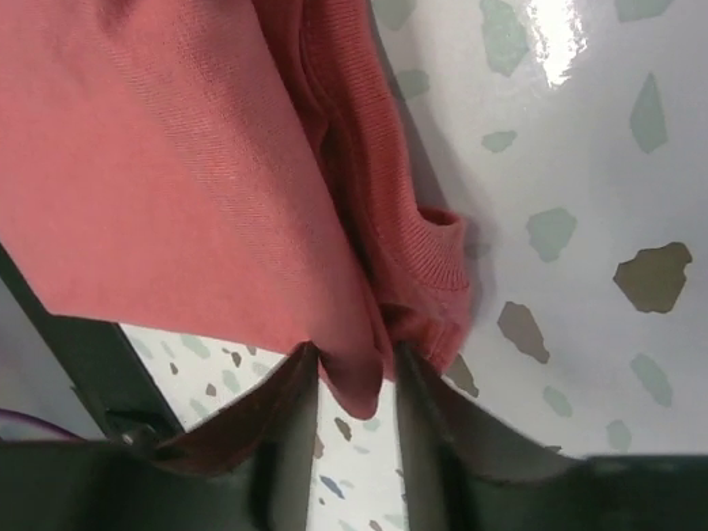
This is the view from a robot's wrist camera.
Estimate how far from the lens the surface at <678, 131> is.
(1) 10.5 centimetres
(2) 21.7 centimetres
(1)
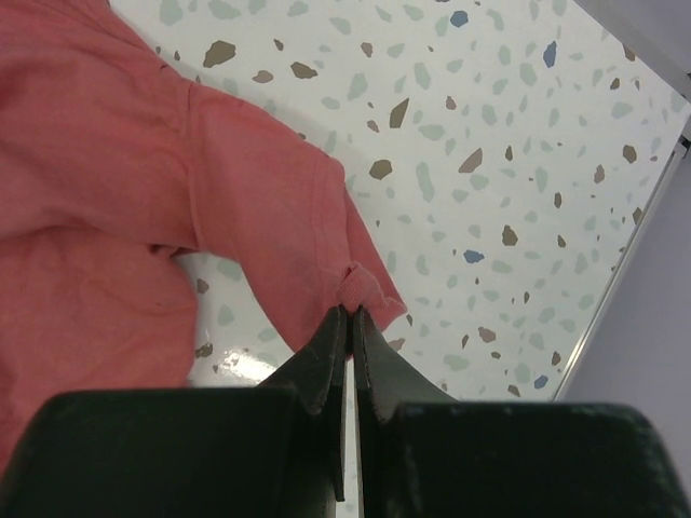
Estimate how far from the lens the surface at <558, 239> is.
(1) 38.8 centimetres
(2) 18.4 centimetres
(1)
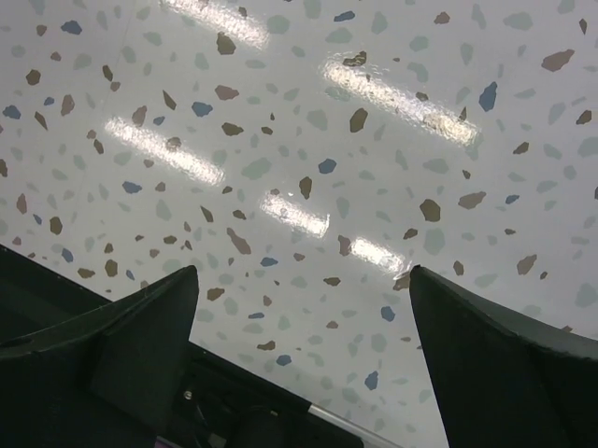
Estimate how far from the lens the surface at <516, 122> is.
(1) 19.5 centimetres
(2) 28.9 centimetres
(2)
